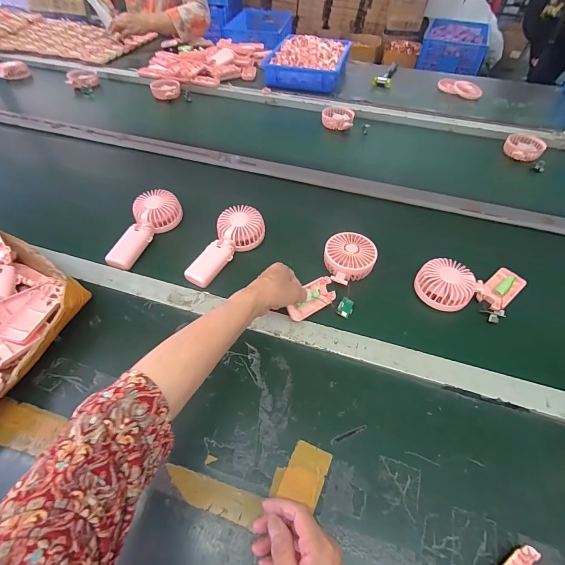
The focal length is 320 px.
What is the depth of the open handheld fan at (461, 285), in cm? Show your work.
Edge pixels: (416, 276), (514, 299)
Real size ≈ 16.3 cm
Size in pixels = √((514 − 416)² + (299 − 276)²) = 101 px
Distance = focal length × real size / size in pixels = 320 × 16.3 / 101 = 51.6 cm
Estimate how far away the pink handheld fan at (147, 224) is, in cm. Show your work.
Edge pixels: (105, 261), (175, 196)
Real size ≈ 17.8 cm
Size in pixels = √((175 − 105)² + (261 − 196)²) = 96 px
Distance = focal length × real size / size in pixels = 320 × 17.8 / 96 = 59.3 cm
